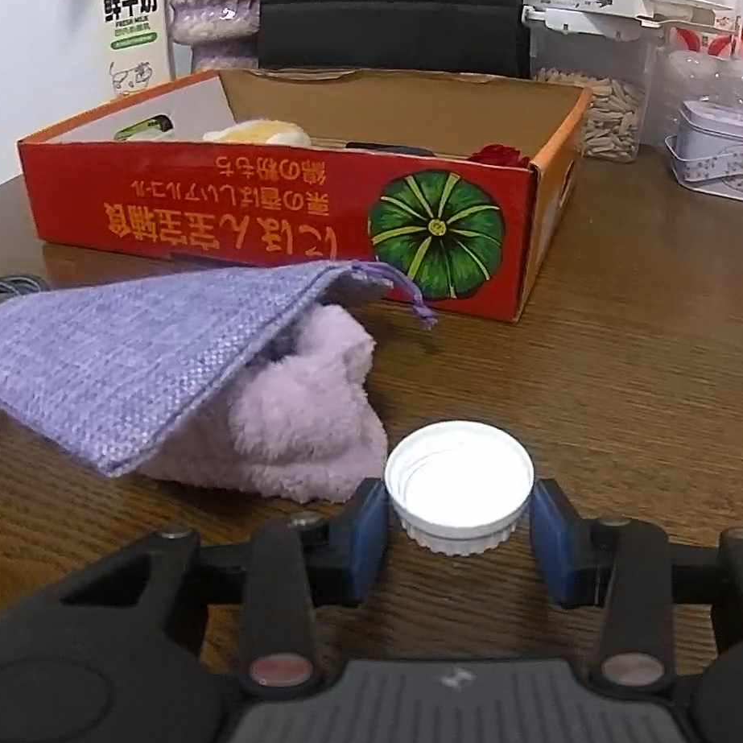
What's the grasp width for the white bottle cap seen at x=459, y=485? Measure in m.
0.032 m
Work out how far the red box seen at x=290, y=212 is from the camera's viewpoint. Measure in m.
0.262 m
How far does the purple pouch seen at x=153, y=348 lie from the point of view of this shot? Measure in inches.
5.3 in
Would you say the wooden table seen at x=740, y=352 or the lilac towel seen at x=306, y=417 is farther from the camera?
The wooden table
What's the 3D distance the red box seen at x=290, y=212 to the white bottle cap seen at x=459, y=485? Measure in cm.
17.9 cm
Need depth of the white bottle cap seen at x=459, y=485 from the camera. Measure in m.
0.132 m
